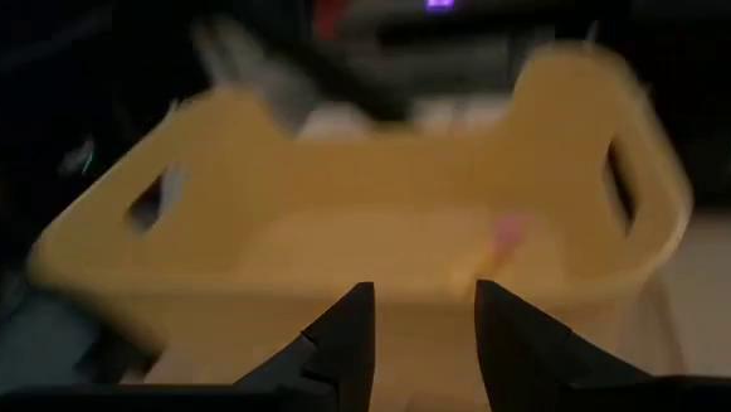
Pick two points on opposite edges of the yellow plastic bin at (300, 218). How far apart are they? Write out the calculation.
True size: about 24.9 cm
Opposite edges: (51, 285), (690, 201)
Size in the image = sqrt((690 - 51)^2 + (285 - 201)^2) = 644 px
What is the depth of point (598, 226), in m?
0.230
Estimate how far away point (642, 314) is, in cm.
23.1
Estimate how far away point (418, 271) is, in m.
0.284
